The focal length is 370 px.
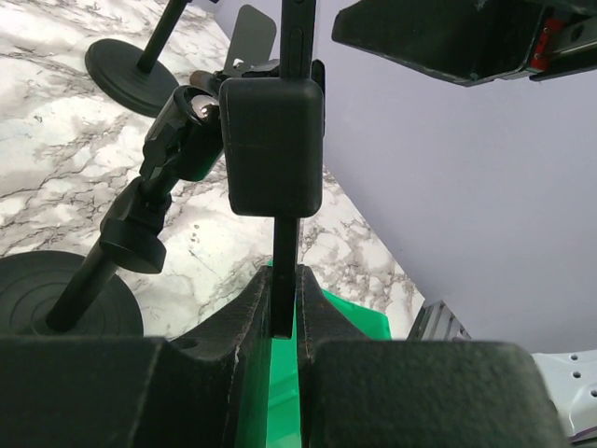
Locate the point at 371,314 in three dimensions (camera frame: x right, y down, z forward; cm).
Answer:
(7.4, 9.0, 38.5)

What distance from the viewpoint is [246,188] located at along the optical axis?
0.294ft

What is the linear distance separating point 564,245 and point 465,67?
1.696 ft

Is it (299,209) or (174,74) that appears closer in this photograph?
(299,209)

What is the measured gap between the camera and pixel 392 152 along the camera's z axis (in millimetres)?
660

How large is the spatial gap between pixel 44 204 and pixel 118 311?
10.6cm

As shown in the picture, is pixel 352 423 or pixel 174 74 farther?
pixel 174 74

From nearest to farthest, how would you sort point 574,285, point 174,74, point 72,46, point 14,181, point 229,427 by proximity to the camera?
point 229,427 → point 14,181 → point 72,46 → point 174,74 → point 574,285

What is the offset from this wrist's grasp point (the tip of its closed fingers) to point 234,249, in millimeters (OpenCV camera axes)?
(-66, 4, 249)

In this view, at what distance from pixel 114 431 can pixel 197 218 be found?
370mm

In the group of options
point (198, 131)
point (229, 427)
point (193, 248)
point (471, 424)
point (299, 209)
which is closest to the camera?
point (471, 424)

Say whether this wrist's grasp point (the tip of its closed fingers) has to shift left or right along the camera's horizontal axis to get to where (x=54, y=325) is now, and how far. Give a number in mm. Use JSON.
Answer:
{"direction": "left", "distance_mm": 140}

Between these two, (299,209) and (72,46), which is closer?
(299,209)

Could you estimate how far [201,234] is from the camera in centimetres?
37.6

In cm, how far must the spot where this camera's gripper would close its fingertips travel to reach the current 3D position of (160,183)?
6.7

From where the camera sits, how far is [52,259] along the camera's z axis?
0.248 m

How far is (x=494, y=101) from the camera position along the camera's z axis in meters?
0.566

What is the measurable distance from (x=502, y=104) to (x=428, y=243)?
0.843ft

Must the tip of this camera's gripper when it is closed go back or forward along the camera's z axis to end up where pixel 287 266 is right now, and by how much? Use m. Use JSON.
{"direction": "back", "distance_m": 0.041}

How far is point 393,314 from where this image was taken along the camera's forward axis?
560 mm

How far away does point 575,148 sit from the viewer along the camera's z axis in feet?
1.744

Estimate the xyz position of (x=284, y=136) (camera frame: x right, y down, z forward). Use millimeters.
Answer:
(-4, -21, 85)

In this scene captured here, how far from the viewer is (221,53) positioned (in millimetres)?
663

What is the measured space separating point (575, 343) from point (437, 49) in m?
0.630

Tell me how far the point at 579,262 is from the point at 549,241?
0.053 meters

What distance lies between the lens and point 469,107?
0.585m

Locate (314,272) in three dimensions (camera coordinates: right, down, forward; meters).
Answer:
(0.017, 0.057, 0.480)
